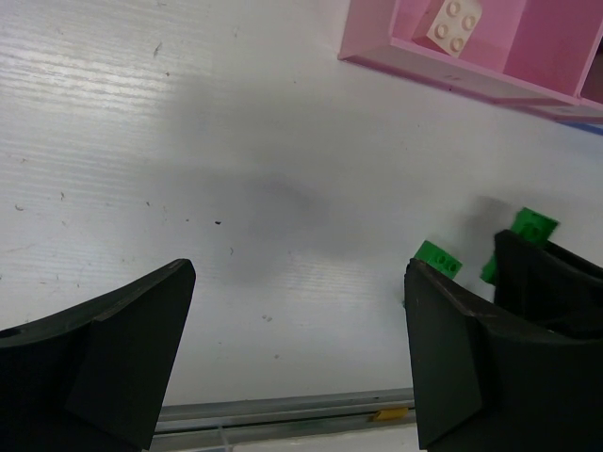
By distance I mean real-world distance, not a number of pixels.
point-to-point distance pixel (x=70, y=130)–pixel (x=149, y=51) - 6.9 cm
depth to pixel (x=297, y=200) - 28.5 cm
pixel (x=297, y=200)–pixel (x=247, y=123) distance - 6.8 cm
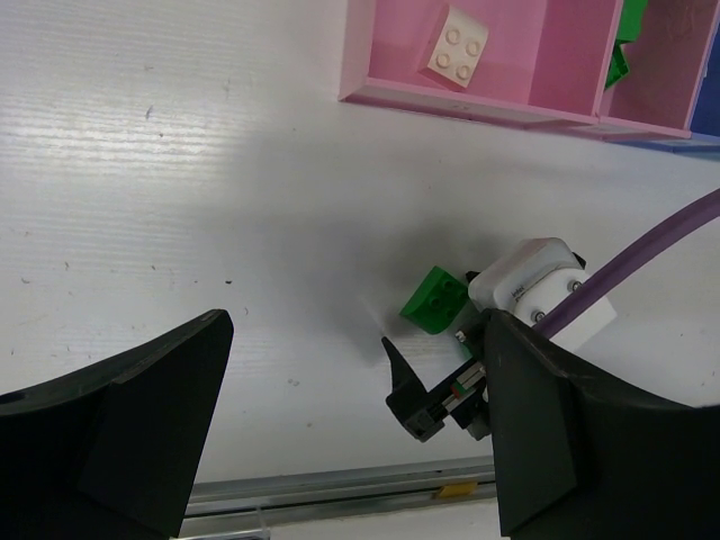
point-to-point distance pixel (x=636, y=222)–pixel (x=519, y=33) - 19.4 cm
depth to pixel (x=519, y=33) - 31.5 cm
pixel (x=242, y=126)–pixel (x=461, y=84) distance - 14.8 cm
